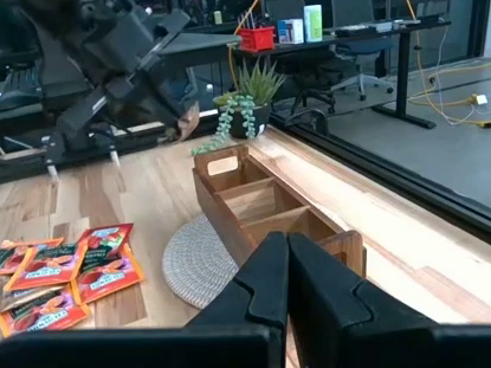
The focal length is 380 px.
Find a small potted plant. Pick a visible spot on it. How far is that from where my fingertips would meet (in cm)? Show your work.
Where the fingertips would meet: at (292, 246), depth ≈ 10.9 cm
Small potted plant: at (243, 104), depth ≈ 69.3 cm
Forward = object depth - fingertip depth = 69.3 - 10.9 = 58.4 cm
Right of the fingertips ≈ -3.3 cm
Down from the fingertips ≈ -15.7 cm
Total distance = √(forward² + right² + down²) = √(58.4² + (-3.3)² + (-15.7)²) = 60.6 cm
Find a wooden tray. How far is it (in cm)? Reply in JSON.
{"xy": [253, 207], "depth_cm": 41.7}
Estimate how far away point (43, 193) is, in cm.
60.2
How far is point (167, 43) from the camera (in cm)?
41.5
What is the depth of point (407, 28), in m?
2.687
